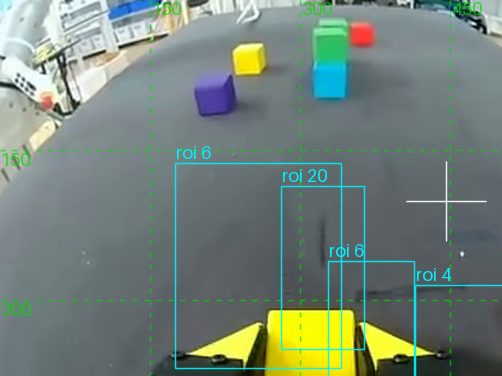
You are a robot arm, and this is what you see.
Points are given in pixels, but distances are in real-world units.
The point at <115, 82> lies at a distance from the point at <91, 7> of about 5.06 m.
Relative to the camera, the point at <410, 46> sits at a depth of 0.41 m.
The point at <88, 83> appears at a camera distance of 2.73 m.
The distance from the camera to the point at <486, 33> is 3.19 m.
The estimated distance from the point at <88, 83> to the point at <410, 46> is 3.07 m.
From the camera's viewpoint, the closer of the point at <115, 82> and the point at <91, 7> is the point at <115, 82>.
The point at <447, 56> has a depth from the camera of 0.37 m.
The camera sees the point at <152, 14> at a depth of 4.09 m.
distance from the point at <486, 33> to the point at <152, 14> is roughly 4.68 m
